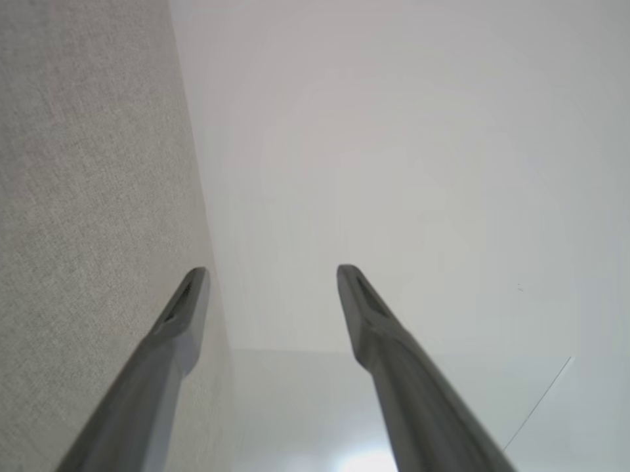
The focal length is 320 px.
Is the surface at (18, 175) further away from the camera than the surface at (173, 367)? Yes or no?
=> Yes
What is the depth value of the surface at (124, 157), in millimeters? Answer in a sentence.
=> I'd say 199 mm.
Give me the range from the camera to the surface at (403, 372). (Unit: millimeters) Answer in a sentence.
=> The camera is 66 mm from the surface at (403, 372).
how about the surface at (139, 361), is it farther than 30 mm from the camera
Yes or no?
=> Yes
